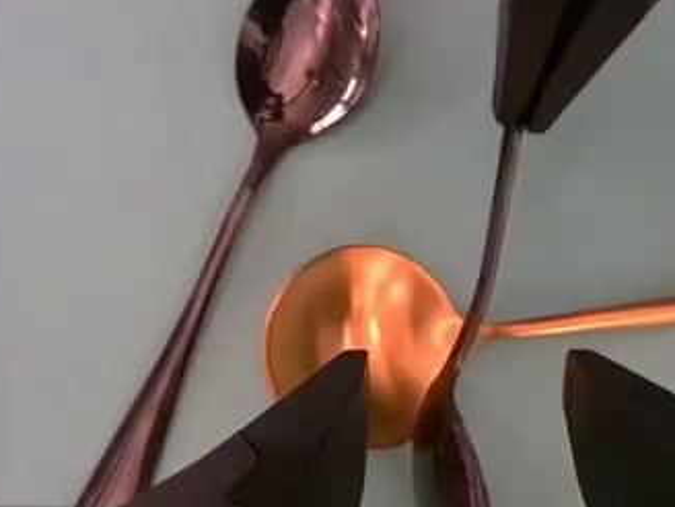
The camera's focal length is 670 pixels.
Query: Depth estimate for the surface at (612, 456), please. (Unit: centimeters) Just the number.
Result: 8.3
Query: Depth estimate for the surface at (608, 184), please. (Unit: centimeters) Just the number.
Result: 18.0
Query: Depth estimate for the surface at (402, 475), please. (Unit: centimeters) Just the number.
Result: 16.8
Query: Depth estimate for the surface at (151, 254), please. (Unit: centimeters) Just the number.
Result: 18.3
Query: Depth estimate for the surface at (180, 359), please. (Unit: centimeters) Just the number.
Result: 17.6
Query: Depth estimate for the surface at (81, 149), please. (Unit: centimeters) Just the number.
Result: 19.0
